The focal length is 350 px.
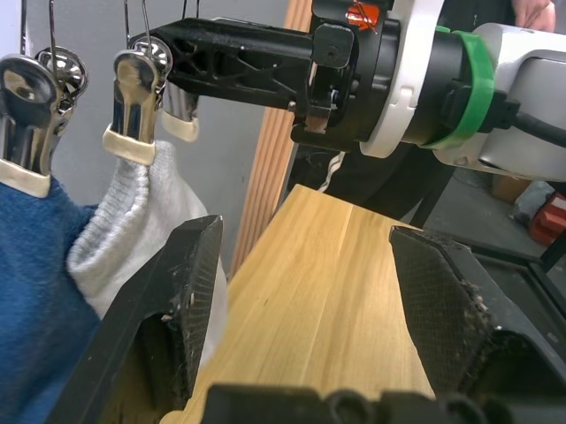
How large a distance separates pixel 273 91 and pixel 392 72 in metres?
0.044

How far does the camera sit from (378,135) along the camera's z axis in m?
0.137

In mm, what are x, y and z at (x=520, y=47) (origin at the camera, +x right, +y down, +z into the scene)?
(91, -62, 128)

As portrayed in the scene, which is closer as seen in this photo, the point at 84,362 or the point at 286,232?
the point at 84,362

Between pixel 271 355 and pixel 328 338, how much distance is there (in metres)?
0.058

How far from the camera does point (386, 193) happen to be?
82.7 centimetres

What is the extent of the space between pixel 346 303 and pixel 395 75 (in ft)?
0.908

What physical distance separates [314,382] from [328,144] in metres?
0.212

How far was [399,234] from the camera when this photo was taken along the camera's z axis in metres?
0.099

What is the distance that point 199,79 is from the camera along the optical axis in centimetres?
12.6

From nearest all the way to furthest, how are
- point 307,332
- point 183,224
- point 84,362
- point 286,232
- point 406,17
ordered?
1. point 84,362
2. point 183,224
3. point 406,17
4. point 307,332
5. point 286,232

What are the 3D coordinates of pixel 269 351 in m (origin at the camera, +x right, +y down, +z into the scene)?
(-0.009, 0.119, 0.293)

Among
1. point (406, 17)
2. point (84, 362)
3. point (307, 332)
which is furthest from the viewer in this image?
point (307, 332)

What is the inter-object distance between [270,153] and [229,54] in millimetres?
331

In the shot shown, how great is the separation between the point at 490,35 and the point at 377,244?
0.348 meters

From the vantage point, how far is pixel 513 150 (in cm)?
14.1

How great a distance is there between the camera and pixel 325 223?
47.5 centimetres

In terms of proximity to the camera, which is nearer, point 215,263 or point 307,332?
point 215,263

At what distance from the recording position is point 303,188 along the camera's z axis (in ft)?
1.795

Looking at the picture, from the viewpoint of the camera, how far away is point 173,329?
6.2 cm

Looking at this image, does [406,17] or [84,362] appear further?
[406,17]

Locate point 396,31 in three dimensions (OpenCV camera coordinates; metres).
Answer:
(0.042, -0.065, 0.122)

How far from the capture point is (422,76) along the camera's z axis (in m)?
0.123
